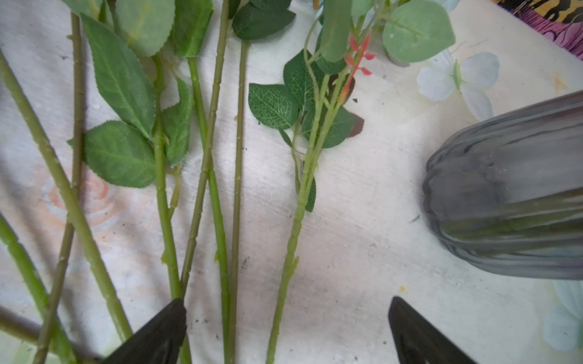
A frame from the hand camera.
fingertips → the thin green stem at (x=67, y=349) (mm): 113
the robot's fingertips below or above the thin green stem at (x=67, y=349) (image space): above
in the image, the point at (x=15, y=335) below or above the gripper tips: below
